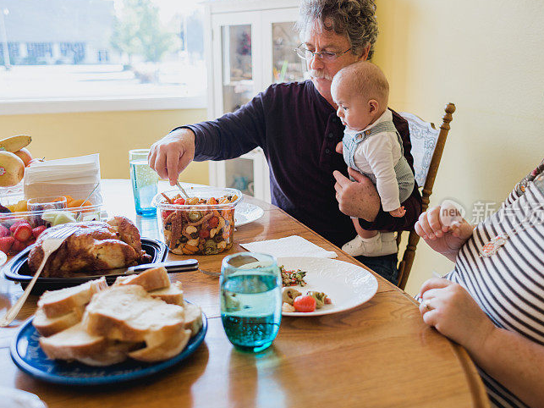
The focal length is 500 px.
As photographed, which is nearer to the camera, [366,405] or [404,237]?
[366,405]

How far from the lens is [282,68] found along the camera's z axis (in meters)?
3.21

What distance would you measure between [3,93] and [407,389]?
3.51 meters

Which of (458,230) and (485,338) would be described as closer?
(485,338)

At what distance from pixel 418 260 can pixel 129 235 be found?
1.93 m

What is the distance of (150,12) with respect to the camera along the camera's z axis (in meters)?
3.73

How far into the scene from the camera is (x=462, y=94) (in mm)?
2239

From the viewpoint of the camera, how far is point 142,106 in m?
3.65

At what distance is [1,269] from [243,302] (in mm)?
699

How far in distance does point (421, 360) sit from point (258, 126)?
4.42ft

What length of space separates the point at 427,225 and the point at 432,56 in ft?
4.93

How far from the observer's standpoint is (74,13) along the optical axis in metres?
3.54

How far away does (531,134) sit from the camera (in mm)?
1842

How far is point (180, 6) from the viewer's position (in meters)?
3.83

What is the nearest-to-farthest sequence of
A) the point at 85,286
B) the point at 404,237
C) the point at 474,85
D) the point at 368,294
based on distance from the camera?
the point at 85,286 → the point at 368,294 → the point at 474,85 → the point at 404,237

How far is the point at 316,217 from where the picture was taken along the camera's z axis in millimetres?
1886

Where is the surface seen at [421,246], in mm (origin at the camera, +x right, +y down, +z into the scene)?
(807, 230, 2677)

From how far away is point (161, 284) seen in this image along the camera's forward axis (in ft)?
2.95

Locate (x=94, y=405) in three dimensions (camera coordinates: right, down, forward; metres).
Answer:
(-0.25, 0.28, 0.70)

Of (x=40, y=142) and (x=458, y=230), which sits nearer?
(x=458, y=230)

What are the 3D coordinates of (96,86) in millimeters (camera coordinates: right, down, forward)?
(-1270, -846, 3693)

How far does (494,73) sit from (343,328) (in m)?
1.55

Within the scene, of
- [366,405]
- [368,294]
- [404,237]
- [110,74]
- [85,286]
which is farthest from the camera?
[110,74]
